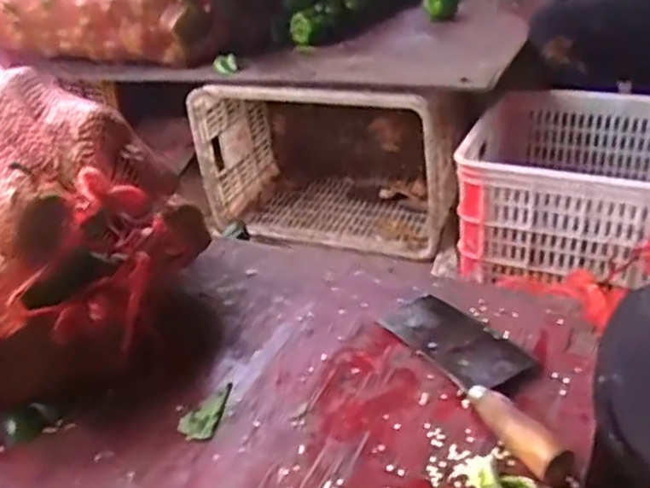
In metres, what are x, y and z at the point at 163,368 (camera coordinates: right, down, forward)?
(-0.151, 0.117, 0.618)

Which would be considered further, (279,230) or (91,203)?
(279,230)

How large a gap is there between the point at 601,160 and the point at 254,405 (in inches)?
40.78

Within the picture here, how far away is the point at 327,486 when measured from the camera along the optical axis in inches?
20.34

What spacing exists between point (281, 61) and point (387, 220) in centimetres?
43.3

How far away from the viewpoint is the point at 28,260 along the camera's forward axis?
562 millimetres

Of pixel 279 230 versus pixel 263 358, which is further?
pixel 279 230

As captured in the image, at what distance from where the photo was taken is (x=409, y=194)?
58.38 inches

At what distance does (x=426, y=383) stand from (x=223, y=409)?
183 mm

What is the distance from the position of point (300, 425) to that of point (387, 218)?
3.104ft

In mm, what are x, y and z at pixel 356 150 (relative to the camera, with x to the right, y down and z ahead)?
(74, -223, 1579)

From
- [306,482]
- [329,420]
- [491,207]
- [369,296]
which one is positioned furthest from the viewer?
[491,207]

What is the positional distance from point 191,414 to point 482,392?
256 mm

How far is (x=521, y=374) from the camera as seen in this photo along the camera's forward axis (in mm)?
586

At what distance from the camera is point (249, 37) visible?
147.8cm

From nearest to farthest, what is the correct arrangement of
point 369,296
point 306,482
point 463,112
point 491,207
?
point 306,482, point 369,296, point 491,207, point 463,112

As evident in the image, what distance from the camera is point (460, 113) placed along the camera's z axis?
1.382 metres

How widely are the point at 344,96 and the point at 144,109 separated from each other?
96.0 cm

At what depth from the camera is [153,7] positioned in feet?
4.432

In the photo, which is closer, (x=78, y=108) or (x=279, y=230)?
(x=78, y=108)

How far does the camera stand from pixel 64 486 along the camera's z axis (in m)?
0.545

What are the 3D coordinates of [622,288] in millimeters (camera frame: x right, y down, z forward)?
(479, 72, 1067)

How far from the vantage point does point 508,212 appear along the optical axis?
43.41 inches
